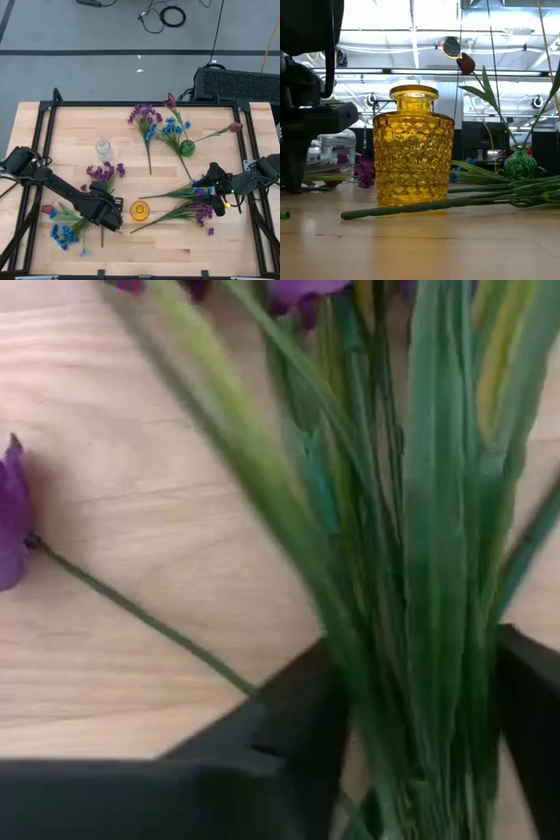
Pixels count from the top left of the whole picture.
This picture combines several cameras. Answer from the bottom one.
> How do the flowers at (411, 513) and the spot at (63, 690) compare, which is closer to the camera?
the flowers at (411, 513)
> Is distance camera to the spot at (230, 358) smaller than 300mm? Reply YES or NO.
YES
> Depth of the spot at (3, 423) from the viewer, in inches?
4.9in
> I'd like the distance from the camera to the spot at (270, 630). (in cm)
11.0cm
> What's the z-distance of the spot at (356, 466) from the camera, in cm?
9.9cm
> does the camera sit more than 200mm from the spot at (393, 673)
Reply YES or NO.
NO
